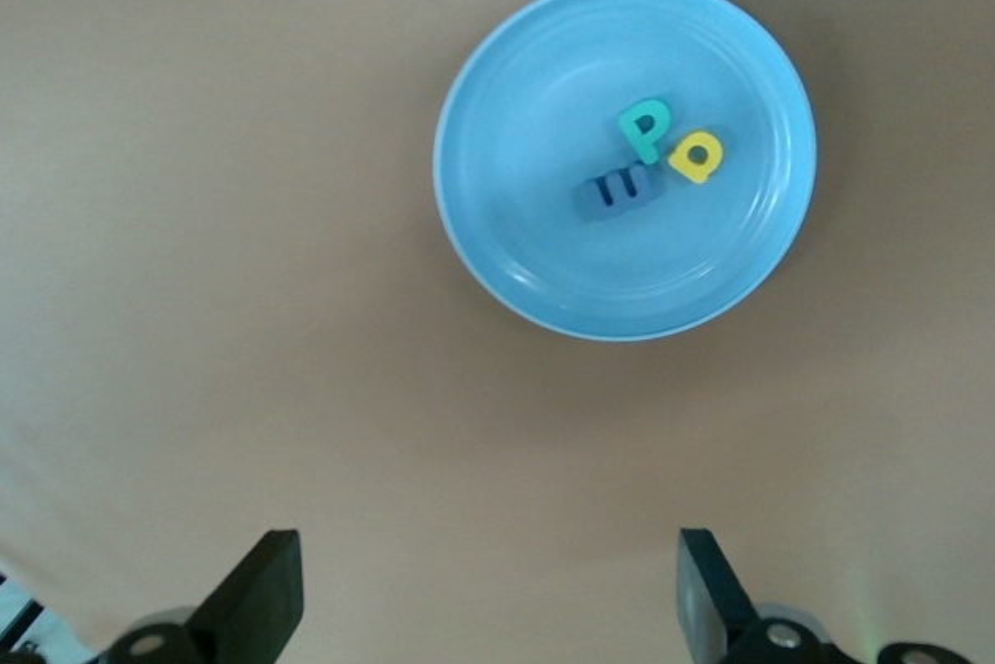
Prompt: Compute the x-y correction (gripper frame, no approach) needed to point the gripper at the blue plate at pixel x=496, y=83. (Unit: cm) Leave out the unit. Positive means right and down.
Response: -0.8, -16.0

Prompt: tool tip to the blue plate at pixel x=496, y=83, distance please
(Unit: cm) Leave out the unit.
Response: 24.2

